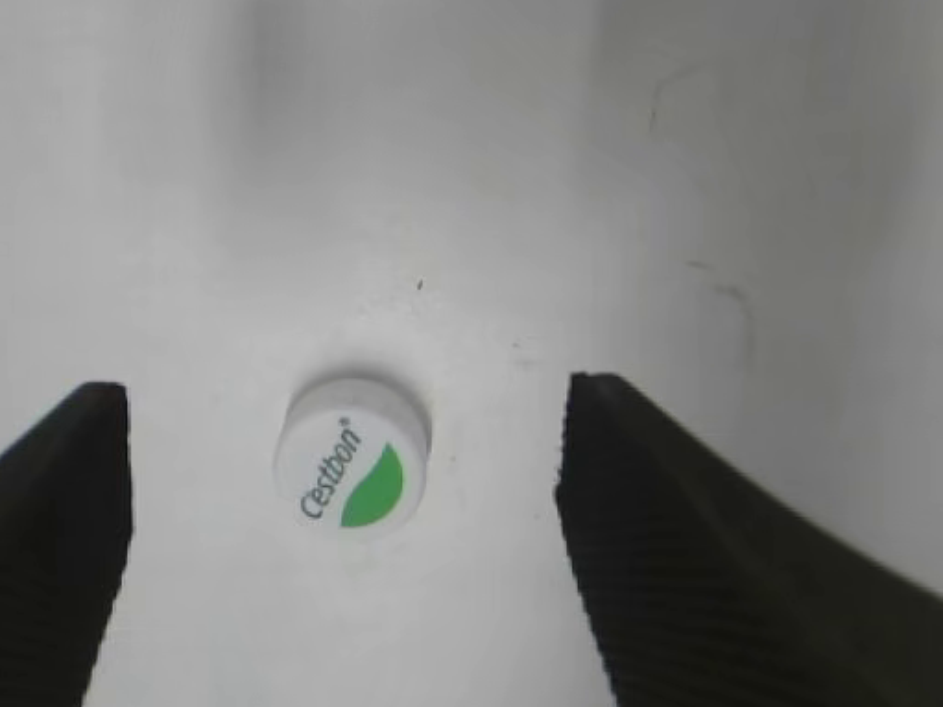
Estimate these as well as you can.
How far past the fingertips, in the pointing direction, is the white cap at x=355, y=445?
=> Around 2.1 in to go.
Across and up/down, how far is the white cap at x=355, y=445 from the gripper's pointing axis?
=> Move the gripper 0.1 in right and 1.5 in down.
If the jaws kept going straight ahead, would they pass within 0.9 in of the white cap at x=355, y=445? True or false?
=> false
